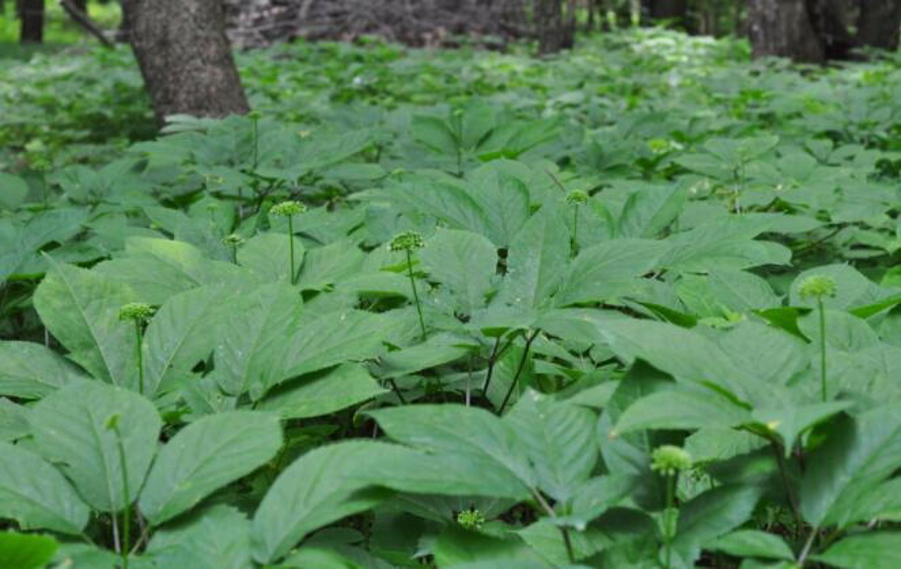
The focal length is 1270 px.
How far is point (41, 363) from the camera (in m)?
1.121
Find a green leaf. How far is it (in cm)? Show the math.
Position in the image: (682, 356)
Endpoints: (599, 323), (769, 393)
Size in pixels = sqrt((769 - 599)^2 + (393 - 323)^2) = 184 px
True size ≈ 13.1 cm
Distance = focal length * true size / size in pixels = 1270 * 13.1 / 184 = 90.4 cm
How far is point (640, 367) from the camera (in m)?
0.938
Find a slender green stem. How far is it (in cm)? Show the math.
Position in the image: (822, 348)
Endpoints: (821, 296), (824, 401)
Size in pixels = sqrt((824 - 821)^2 + (401 - 296)^2) = 105 px
True size ≈ 7.4 cm
Distance = focal length * true size / size in pixels = 1270 * 7.4 / 105 = 89.5 cm
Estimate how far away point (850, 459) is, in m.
0.879
